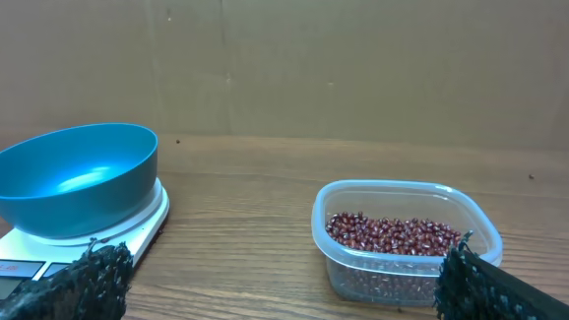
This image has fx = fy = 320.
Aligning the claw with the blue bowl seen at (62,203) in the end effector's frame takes 7.9 inches to the left and 3.6 inches down.
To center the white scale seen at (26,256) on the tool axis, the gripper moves 10.3 inches to the left and 6.2 inches down.
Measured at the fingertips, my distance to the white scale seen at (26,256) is 13.7 inches.
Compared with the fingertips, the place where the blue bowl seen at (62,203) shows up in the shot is higher.
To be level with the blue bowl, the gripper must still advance 6.3 inches.
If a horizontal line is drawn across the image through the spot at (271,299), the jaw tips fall above it.
